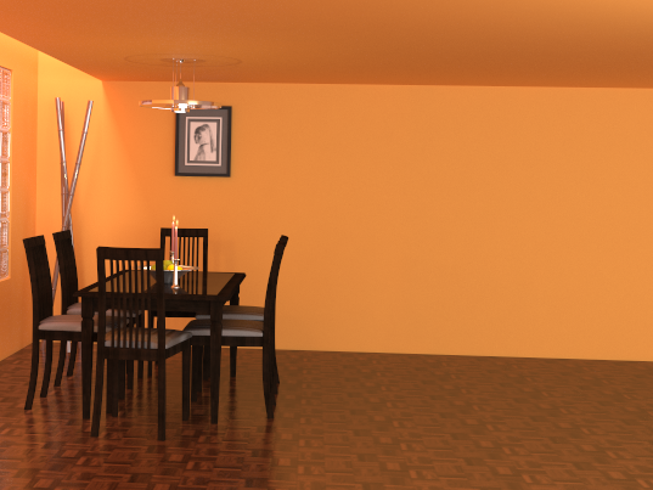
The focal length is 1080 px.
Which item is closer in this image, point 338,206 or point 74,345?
point 74,345

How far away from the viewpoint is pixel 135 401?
17.1ft

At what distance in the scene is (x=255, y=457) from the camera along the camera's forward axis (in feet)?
13.9

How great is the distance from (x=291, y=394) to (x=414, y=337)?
1.65 m

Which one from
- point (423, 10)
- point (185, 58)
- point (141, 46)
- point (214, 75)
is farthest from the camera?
point (214, 75)

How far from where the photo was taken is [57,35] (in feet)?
15.4

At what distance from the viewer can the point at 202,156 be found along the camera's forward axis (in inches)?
271

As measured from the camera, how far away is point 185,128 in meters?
6.88

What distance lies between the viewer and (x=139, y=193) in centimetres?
692

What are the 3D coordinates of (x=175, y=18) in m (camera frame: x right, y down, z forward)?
(-0.59, -0.88, 4.16)

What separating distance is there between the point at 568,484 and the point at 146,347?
5.72 ft

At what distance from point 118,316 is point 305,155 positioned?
270cm

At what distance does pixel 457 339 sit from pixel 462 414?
1800 mm

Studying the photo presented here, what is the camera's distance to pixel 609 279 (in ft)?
22.9

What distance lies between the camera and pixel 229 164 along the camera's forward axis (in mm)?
6890

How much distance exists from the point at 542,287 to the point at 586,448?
244 centimetres

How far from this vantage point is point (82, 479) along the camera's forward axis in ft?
12.6

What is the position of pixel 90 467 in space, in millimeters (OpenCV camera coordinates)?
(-884, 835, 4003)

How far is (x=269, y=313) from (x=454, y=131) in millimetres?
2478

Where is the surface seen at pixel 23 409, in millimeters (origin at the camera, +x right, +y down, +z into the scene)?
(-1410, 766, 4945)

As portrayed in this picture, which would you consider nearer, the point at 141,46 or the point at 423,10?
the point at 423,10

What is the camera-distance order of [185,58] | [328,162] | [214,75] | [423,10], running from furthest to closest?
[328,162], [214,75], [185,58], [423,10]

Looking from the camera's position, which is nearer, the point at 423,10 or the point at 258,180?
the point at 423,10
